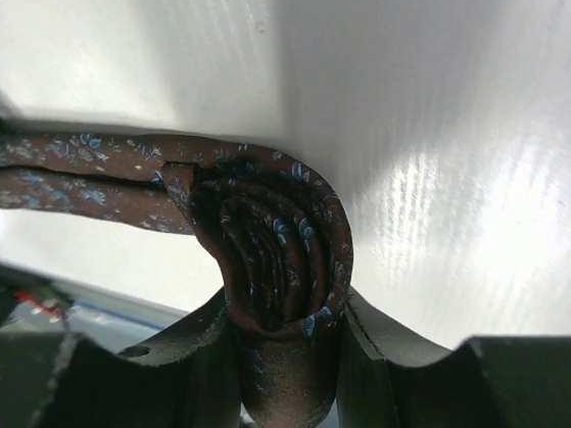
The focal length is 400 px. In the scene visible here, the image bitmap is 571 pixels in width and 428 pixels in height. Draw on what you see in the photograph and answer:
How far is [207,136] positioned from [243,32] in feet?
0.16

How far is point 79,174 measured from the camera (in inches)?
7.39

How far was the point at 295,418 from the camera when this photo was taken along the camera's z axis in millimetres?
129

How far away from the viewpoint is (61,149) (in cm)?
17.8

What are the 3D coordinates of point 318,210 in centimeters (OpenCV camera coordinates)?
(1.0, -0.2, 13.7)

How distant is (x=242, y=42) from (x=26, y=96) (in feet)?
0.38

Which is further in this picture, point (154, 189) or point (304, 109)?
point (154, 189)

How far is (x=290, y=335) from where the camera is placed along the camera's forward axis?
0.376ft

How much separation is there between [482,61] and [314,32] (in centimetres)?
4.5

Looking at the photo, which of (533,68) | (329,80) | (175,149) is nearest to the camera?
(533,68)

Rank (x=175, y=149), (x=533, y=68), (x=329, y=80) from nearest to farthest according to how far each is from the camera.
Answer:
(x=533, y=68) < (x=329, y=80) < (x=175, y=149)

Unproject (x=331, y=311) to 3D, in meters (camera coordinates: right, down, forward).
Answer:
(0.013, 0.027, 0.117)

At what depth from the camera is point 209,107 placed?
0.477 feet

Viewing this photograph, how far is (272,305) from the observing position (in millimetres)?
122

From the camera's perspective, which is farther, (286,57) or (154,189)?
(154,189)

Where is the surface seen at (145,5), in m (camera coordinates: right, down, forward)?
(-0.043, -0.064, 0.122)

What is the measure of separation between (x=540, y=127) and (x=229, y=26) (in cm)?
9.2

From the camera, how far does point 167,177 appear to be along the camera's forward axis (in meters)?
0.16

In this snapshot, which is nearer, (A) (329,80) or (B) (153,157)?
(A) (329,80)

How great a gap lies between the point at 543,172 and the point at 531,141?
13 millimetres

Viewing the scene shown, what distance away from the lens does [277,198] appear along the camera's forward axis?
0.443 ft

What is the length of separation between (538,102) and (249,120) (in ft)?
0.29

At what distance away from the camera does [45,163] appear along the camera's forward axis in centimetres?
18.9
